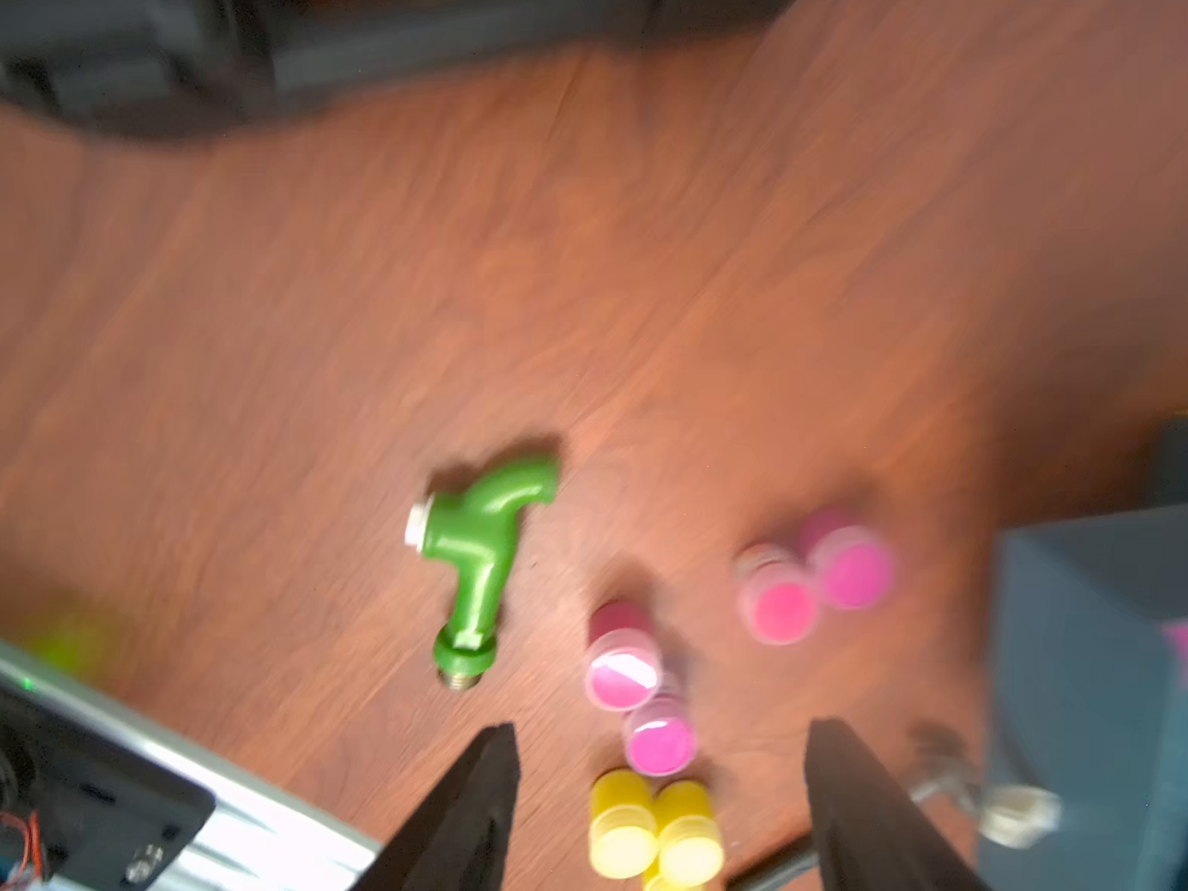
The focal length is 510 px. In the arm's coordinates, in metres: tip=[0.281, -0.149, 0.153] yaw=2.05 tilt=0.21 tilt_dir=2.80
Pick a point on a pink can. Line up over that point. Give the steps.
Pink can: pixel (625, 658)
Where the gripper would land: (618, 460)
Error right in the picture: about -0.002 m
Error up in the picture: about -0.075 m
Picture right, in the arm's axes = (cos(yaw), sin(yaw)) = (cos(2.05), sin(2.05)) = (-0.461, 0.887)
Picture up, in the arm's axes = (-sin(yaw), cos(yaw)) = (-0.887, -0.461)
Move = error right * picture right + error up * picture up = -0.002 * (-0.461, 0.887) + (-0.075) * (-0.887, -0.461) = (0.067, 0.033) m
Target = tip + move = (0.281, -0.149) + (0.067, 0.033) = (0.348, -0.116) m
Distance to move = sqrt(0.067^2 + 0.033^2) = 0.075 m
Already lined up (within 0.02 m)? 0.075 >= 0.02, so no
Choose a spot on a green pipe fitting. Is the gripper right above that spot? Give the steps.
Green pipe fitting: pixel (463, 529)
Where the gripper would land: (618, 460)
Error right in the picture: about -0.065 m
Error up in the picture: about -0.017 m
Picture right, in the arm's axes = (cos(yaw), sin(yaw)) = (cos(2.05), sin(2.05)) = (-0.461, 0.887)
Picture up, in the arm's axes = (-sin(yaw), cos(yaw)) = (-0.887, -0.461)
Move = error right * picture right + error up * picture up = -0.065 * (-0.461, 0.887) + (-0.017) * (-0.887, -0.461) = (0.045, -0.050) m
Target = tip + move = (0.281, -0.149) + (0.045, -0.050) = (0.326, -0.199) m
Distance to move = sqrt(0.045^2 + (-0.050)^2) = 0.067 m
Lined up (within 0.02 m)? 0.067 >= 0.02, so no
